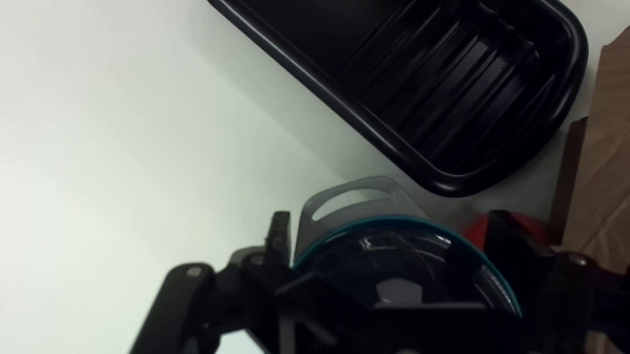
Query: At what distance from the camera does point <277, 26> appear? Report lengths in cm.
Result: 25.7 centimeters.
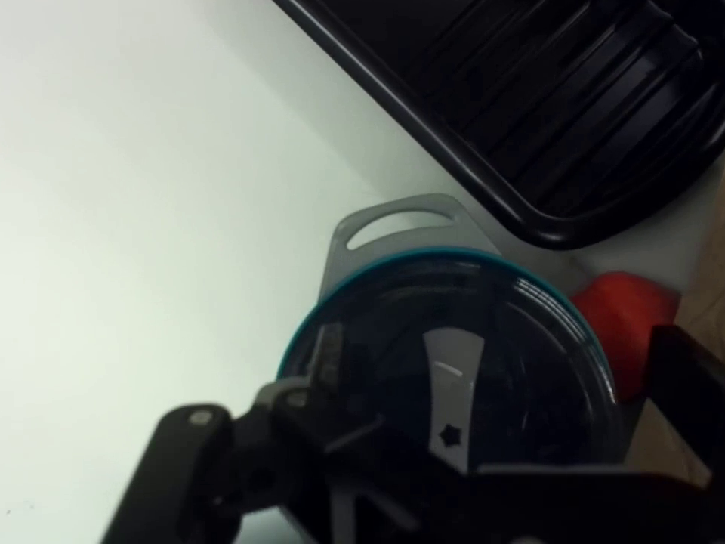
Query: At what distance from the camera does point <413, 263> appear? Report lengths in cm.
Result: 17.5 centimeters.
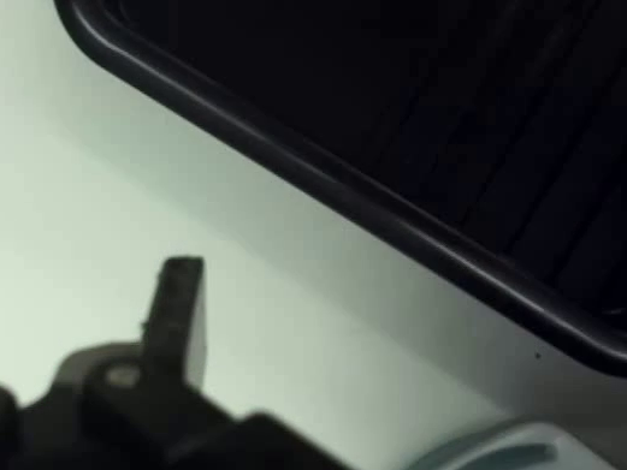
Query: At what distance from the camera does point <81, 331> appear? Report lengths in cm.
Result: 29.1 centimeters.
